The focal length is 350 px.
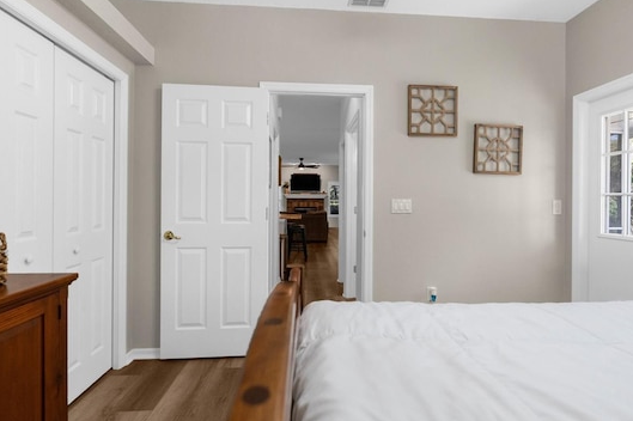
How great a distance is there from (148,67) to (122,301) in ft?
5.62

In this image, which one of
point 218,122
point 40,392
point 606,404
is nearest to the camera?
point 606,404

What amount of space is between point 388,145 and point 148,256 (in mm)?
2002

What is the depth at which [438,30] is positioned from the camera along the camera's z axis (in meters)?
2.67

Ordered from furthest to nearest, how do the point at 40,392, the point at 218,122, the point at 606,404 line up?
the point at 218,122 > the point at 40,392 > the point at 606,404

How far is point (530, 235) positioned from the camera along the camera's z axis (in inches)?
109

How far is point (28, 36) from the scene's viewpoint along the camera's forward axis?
5.60 feet

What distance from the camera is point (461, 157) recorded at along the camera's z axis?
272 centimetres

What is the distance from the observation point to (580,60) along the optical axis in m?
2.57

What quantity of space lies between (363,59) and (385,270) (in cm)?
167

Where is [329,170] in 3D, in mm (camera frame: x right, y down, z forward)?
(549, -1608, 13660)

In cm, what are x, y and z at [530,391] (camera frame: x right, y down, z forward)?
(46, 39, 73)

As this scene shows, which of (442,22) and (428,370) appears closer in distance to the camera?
(428,370)

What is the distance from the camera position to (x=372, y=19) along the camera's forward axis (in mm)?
2643

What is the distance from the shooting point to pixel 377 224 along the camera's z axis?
2.72 meters

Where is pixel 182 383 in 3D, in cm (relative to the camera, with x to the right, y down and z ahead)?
(-85, 109, 228)

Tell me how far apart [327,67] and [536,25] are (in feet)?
5.83

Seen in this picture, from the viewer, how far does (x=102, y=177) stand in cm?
234

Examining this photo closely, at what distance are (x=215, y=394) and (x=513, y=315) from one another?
69.3 inches

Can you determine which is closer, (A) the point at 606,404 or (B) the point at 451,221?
(A) the point at 606,404

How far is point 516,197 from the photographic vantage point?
9.05 ft

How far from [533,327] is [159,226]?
243 centimetres

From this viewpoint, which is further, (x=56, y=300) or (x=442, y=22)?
(x=442, y=22)
